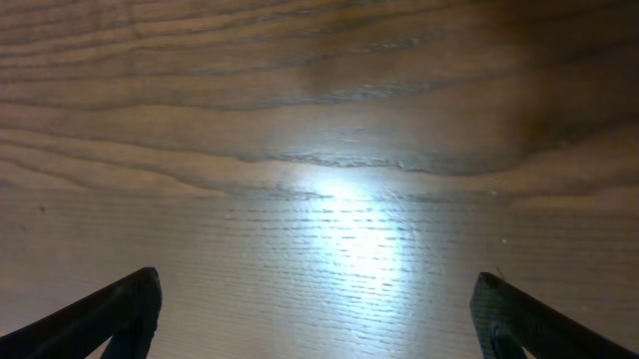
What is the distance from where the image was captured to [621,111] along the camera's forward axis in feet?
0.367

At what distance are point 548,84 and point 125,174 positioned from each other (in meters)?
0.217

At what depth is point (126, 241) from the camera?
221 mm

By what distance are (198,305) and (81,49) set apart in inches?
6.76

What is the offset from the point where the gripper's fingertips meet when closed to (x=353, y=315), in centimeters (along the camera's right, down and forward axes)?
(2.2, 4.4, 9.1)

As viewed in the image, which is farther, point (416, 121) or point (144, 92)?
point (144, 92)

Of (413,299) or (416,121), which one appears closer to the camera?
(416,121)

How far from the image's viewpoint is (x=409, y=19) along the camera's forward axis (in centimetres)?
12.0

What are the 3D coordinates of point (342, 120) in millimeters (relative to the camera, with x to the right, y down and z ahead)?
(12, -26, 143)

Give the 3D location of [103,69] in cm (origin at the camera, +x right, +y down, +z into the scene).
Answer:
(-11.3, -5.8, 17.0)

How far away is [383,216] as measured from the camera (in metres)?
0.155

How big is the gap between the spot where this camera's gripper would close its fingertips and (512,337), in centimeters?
5.1

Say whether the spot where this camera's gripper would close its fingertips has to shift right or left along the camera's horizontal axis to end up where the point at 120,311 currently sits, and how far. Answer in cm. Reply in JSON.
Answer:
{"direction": "left", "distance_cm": 4.7}

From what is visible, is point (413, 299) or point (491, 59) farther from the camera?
point (413, 299)

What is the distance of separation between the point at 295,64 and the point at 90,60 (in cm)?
11.6

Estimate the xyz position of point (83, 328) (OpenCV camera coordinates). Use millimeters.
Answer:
(-47, 30, 65)

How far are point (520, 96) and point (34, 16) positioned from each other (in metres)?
0.237

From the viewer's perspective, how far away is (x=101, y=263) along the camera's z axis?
240 millimetres

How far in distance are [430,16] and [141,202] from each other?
189 mm

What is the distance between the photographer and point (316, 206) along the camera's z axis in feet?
0.540

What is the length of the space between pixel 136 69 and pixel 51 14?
5.4cm

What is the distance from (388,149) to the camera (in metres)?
0.142

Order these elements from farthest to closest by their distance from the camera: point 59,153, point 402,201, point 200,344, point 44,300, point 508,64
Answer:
point 44,300
point 200,344
point 59,153
point 402,201
point 508,64

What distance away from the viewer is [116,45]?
162 mm

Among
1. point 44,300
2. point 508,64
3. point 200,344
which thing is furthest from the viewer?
point 44,300

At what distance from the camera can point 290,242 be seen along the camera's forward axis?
17.9 cm

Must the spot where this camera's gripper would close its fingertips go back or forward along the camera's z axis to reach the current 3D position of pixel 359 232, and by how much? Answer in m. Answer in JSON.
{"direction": "forward", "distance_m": 0.068}
